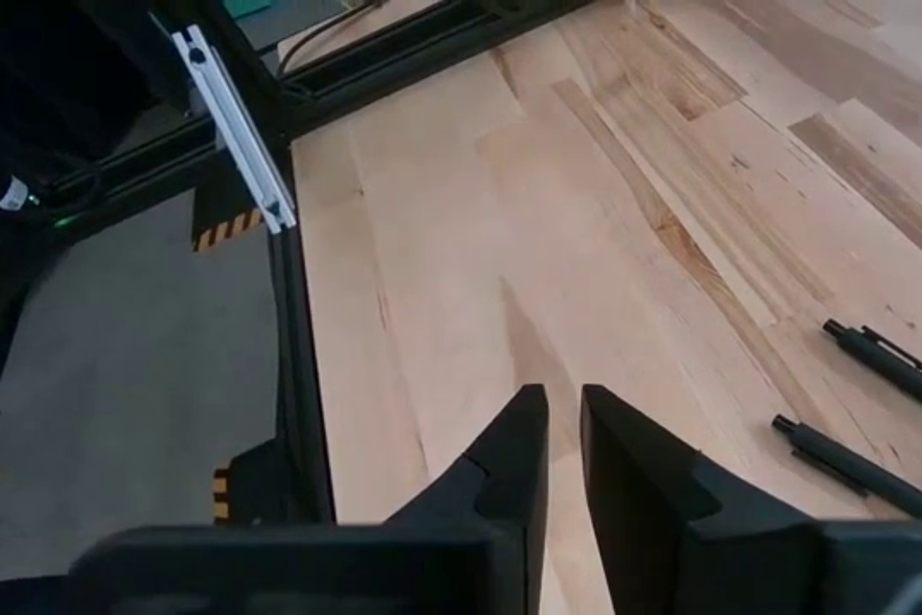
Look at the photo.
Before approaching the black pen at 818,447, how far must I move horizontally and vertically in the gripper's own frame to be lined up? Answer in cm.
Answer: 11.1 centimeters right and 7.6 centimeters down
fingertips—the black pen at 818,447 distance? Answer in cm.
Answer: 16.3 centimeters
